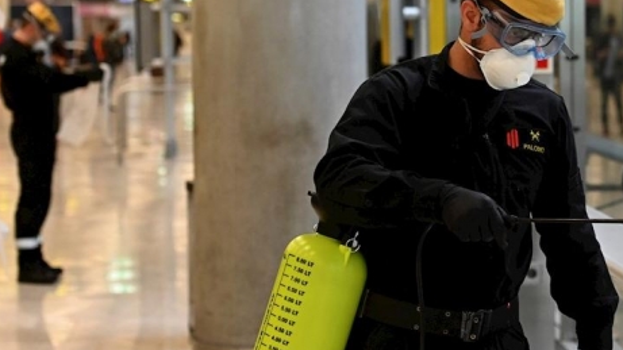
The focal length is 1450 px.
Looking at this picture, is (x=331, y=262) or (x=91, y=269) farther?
(x=91, y=269)

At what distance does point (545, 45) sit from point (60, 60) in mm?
9920

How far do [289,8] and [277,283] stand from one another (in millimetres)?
3557

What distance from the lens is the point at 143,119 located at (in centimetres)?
2732

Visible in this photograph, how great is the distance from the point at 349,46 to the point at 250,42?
47 centimetres

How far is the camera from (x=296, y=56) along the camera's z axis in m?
6.60

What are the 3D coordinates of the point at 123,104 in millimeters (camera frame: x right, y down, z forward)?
(-2352, -883, 18373)

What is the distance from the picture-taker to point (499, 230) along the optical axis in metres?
2.79

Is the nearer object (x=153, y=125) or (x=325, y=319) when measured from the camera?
(x=325, y=319)

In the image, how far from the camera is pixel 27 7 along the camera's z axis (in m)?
9.44

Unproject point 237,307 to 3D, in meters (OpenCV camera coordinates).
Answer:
(-0.34, 0.61, 6.77)

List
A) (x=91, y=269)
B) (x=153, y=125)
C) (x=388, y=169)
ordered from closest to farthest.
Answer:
(x=388, y=169), (x=91, y=269), (x=153, y=125)

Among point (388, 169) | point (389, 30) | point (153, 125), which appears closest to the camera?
point (388, 169)

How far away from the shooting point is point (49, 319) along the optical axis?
27.4 feet

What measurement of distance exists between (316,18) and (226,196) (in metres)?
0.92

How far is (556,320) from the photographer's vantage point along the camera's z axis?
766 centimetres

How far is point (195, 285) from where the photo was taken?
7012 millimetres

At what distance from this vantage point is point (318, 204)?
10.4ft

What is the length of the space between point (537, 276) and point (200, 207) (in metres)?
1.61

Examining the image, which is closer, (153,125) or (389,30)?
(389,30)

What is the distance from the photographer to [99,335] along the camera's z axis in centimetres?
788

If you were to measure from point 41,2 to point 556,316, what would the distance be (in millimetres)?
4309

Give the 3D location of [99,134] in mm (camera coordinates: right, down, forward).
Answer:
(-3371, -648, 23352)
